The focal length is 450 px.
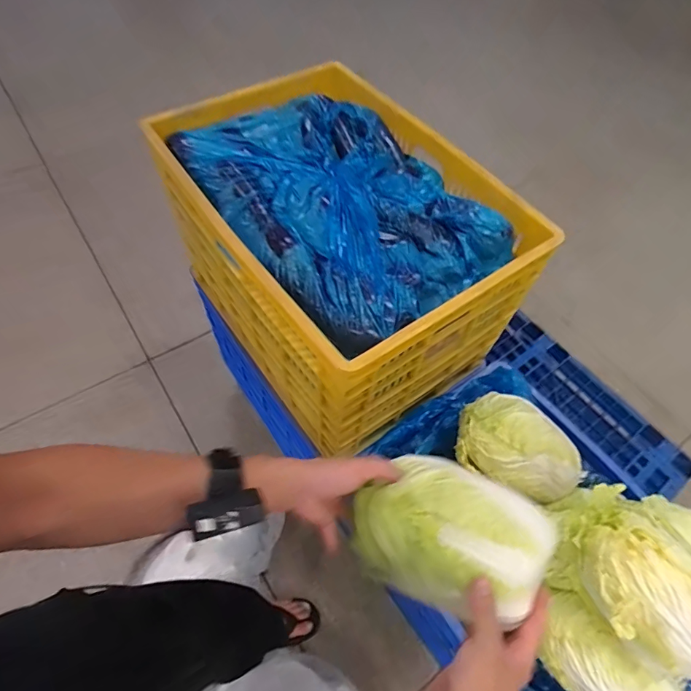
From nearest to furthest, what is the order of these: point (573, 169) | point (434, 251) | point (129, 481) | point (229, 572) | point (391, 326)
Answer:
point (129, 481)
point (391, 326)
point (434, 251)
point (229, 572)
point (573, 169)

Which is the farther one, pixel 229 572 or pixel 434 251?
pixel 229 572

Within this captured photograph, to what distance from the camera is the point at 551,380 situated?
1.509 m

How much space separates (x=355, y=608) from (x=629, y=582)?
780 millimetres

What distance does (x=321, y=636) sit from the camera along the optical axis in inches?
46.79

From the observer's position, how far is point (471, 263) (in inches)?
29.48

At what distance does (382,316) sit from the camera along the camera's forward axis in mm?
664

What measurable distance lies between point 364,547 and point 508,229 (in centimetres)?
53.8

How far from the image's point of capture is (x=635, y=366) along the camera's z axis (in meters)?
1.626

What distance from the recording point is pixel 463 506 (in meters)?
0.486

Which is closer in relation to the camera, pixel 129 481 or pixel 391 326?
pixel 129 481

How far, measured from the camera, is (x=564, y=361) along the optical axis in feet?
5.042

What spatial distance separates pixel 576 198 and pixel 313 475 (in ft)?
5.607

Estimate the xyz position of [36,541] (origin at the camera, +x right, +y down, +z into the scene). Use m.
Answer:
(-0.256, 0.163, 0.373)

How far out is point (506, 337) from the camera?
1.558m

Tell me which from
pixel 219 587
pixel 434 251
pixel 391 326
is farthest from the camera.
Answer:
pixel 219 587

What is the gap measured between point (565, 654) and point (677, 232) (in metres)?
1.397

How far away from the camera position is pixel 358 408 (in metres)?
0.723

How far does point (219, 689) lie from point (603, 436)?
1271 millimetres

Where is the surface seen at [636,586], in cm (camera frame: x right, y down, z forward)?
(41.2, 34.1, 63.6)

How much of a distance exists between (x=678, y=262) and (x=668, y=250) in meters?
0.053

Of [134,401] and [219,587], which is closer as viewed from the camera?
[219,587]

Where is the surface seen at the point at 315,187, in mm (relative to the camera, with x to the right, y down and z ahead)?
(-53, -278, 792)
